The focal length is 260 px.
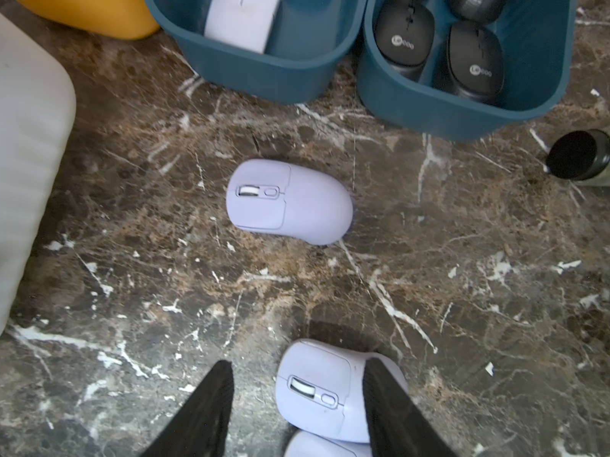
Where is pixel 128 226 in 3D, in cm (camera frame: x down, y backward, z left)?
(-0.2, -21.9, 15.4)

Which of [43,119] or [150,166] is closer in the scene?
[43,119]

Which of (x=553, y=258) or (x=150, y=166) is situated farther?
(x=553, y=258)

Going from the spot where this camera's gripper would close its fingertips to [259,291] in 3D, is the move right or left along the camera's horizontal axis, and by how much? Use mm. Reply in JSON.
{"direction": "left", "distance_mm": 37}

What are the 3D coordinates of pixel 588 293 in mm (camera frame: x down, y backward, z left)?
(59, -254, -272)

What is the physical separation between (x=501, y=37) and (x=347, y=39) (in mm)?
196

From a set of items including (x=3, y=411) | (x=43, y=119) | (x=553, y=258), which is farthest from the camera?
(x=553, y=258)

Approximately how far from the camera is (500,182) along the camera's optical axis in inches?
10.29

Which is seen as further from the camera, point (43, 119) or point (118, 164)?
point (118, 164)

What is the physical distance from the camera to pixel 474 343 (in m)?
0.237

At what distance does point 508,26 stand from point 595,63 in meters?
0.121

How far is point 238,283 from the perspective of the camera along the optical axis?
22.3 cm

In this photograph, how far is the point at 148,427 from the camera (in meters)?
0.201

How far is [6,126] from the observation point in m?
0.146

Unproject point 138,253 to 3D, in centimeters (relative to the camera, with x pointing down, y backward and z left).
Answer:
(2.0, -21.7, 14.4)

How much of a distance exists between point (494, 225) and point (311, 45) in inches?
9.60

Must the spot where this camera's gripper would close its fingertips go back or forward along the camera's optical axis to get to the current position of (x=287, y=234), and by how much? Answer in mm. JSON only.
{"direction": "forward", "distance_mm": 113}

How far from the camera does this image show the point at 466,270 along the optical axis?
24.5 cm

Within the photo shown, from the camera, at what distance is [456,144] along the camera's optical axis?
0.262m

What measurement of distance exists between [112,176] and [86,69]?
102 millimetres

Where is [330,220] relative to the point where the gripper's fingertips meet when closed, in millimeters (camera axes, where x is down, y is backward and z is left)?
(-57, -114, -23)

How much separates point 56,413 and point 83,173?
183 mm

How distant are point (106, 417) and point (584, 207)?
1.551ft

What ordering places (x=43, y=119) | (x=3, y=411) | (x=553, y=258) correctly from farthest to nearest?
(x=553, y=258) > (x=3, y=411) > (x=43, y=119)

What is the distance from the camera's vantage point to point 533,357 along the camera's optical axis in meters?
0.241

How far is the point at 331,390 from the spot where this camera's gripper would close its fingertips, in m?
0.110

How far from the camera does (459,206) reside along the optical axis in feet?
0.831
